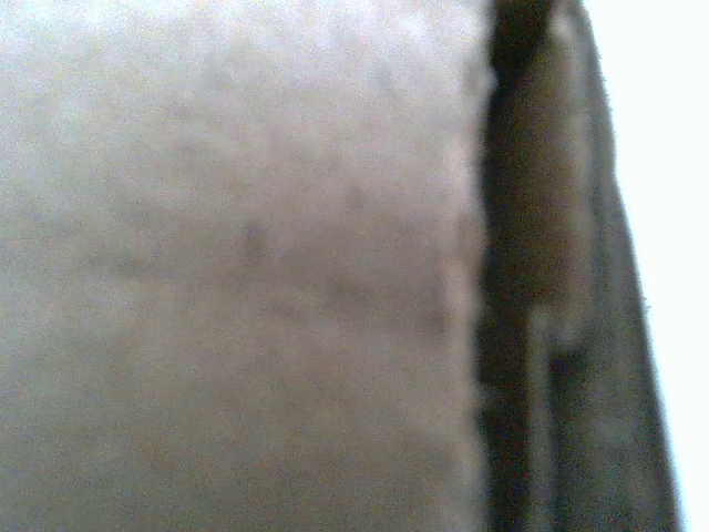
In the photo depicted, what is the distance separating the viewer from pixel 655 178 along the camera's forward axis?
0.222m

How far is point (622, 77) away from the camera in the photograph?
0.772ft

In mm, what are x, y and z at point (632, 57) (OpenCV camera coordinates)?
(154, -118, 240)

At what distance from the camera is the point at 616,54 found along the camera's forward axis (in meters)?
0.239

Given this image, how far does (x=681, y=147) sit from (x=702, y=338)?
0.331 feet

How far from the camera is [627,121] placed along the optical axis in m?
0.229

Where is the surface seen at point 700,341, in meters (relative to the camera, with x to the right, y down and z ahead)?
(0.162, 0.034, 0.202)

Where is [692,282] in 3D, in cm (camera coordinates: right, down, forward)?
(16.5, 0.6, 21.0)

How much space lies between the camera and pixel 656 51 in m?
0.243

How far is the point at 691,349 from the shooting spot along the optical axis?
0.201m

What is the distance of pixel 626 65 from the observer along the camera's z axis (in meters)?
0.238

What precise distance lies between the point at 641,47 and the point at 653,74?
0.059 feet

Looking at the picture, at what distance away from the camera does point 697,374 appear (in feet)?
0.650

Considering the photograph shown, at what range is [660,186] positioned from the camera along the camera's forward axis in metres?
0.221
